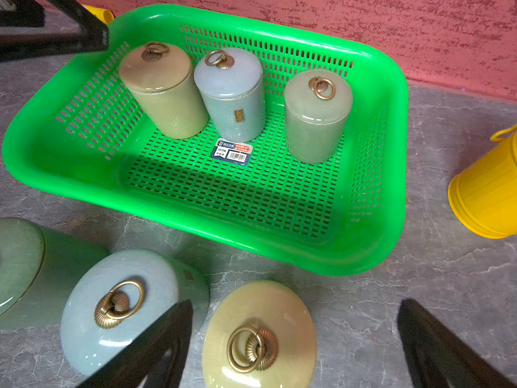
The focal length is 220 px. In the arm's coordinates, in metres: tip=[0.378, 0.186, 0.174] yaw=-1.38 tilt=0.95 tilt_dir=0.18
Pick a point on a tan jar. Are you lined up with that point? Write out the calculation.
Tan jar: pixel (287, 322)
Spot straight below the gripper: (290, 313)
Offset right in the image ≈ -0.002 m
Offset up in the image ≈ -0.006 m
Image right, in the arm's axes = (cos(yaw), sin(yaw)) = (cos(-1.38), sin(-1.38)) = (0.190, -0.982)
Image up, in the arm's axes = (-sin(yaw), cos(yaw)) = (0.982, 0.190)
Move = offset right × image right + offset up × image up = -0.002 × (0.190, -0.982) + (-0.006) × (0.982, 0.190) = (-0.006, 0.001) m
Target = tip + move = (0.378, 0.186) + (-0.006, 0.001) = (0.372, 0.187) m
Distance to move = √((-0.006)² + 0.001²) = 0.006 m
Lined up (within 0.02 m)? 0.006 < 0.02, so yes
